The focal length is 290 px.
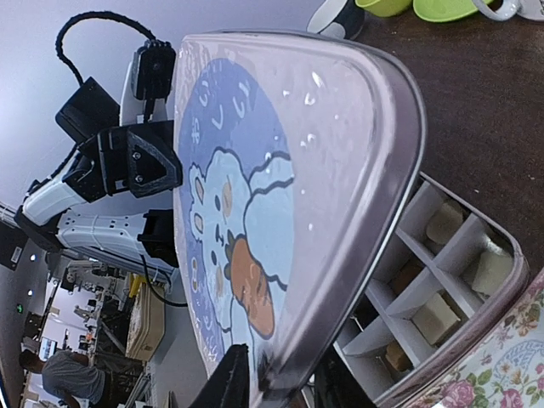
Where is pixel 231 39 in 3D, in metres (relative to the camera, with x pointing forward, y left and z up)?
(0.109, 0.019, 0.069)

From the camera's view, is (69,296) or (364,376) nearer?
(364,376)

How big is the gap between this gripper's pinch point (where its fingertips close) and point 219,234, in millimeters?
62

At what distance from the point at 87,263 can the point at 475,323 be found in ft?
4.74

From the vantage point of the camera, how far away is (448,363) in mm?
147

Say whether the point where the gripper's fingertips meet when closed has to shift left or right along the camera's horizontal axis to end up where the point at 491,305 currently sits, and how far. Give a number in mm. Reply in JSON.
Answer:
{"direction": "right", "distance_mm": 113}

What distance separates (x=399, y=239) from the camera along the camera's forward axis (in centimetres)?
19.6

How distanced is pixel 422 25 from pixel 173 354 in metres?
0.77

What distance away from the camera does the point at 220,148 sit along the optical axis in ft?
0.41

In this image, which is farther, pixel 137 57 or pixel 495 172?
pixel 137 57

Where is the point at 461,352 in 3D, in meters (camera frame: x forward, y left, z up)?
(0.143, -0.120, -0.098)

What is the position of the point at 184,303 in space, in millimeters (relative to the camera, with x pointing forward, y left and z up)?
(616, 210, -234)

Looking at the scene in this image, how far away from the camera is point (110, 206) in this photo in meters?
0.64

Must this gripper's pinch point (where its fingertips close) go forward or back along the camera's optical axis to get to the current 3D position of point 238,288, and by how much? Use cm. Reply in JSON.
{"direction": "forward", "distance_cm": 2.0}

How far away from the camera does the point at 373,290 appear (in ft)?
0.63

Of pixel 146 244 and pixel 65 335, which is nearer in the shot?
pixel 146 244

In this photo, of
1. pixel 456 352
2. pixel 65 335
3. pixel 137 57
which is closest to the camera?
pixel 456 352

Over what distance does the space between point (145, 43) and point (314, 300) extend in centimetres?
24.8

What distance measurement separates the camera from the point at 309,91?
0.222 ft

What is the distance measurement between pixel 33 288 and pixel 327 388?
460.2cm

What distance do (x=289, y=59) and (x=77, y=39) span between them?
2.143 ft

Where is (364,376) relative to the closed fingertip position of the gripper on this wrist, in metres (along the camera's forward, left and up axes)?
(0.079, -0.060, -0.068)

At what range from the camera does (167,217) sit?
0.48 meters

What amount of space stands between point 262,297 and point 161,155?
16.1 centimetres

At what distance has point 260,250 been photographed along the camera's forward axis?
9.4cm

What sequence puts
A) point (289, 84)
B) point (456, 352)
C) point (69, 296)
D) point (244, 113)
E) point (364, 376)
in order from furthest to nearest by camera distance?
point (69, 296), point (364, 376), point (456, 352), point (244, 113), point (289, 84)

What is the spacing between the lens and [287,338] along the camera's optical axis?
7.3cm
